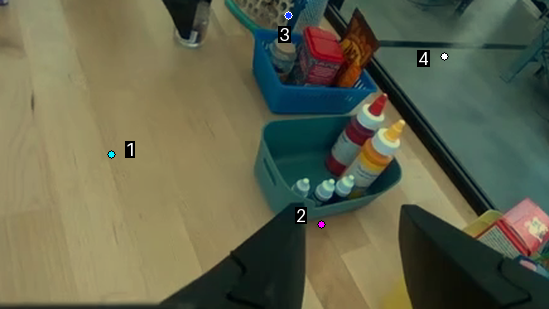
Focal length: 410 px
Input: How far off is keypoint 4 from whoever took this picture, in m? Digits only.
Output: 2.903
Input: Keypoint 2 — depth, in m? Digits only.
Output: 0.445
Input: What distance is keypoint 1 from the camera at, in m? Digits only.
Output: 0.418
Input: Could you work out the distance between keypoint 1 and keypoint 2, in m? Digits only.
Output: 0.224
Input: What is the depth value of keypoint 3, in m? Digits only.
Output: 0.617
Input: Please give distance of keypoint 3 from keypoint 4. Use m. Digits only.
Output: 2.650
